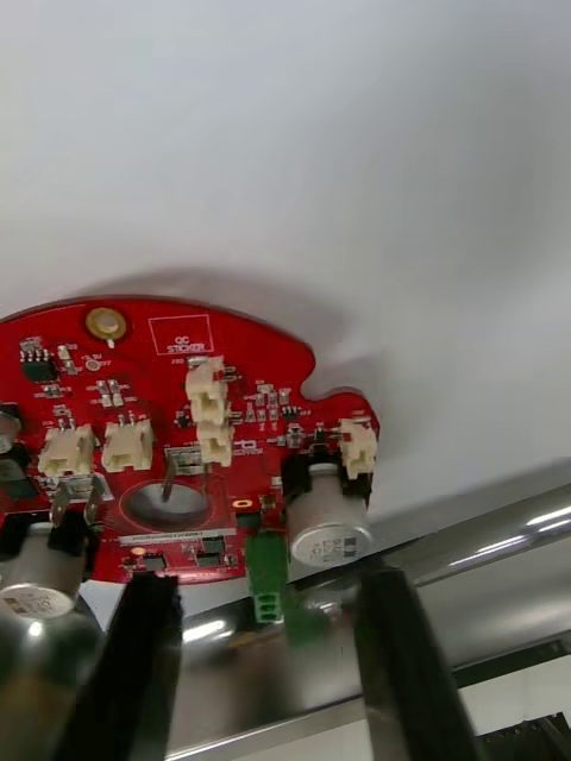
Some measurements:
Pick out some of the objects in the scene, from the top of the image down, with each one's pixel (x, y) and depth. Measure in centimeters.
- red circuit board: [95, 362], 7.8 cm
- shiny metal bar: [496, 583], 12.7 cm

